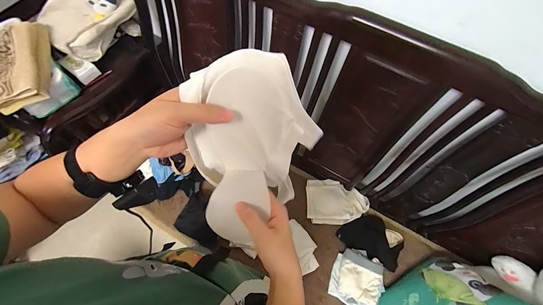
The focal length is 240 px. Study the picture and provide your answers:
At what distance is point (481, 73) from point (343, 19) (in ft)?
0.990

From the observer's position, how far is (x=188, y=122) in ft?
0.797

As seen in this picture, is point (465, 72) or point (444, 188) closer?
point (465, 72)

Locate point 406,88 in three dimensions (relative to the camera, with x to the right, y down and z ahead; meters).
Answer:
(0.330, -0.158, 0.595)

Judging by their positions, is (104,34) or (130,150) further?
(104,34)

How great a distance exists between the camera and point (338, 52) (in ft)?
2.061

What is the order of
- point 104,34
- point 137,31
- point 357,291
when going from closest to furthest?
point 357,291 < point 104,34 < point 137,31

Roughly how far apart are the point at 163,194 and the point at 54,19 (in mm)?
856

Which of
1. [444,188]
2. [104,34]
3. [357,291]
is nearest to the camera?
[444,188]

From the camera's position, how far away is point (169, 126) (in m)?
0.236

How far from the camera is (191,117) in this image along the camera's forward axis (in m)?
0.241

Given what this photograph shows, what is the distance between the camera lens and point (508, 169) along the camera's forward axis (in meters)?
0.629

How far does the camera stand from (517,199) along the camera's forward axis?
657mm

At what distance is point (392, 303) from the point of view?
2.682ft

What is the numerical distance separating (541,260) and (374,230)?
1.528 feet

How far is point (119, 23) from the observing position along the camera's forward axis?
3.319 feet

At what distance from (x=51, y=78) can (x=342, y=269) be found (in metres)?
1.251

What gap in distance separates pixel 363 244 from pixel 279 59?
34.31 inches

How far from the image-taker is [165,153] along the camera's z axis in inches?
11.09

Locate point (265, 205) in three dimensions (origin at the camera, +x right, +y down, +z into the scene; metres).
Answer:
(-0.008, 0.070, 0.322)

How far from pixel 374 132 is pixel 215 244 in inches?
27.26

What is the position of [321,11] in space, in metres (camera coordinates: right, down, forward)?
(0.117, -0.329, 0.567)
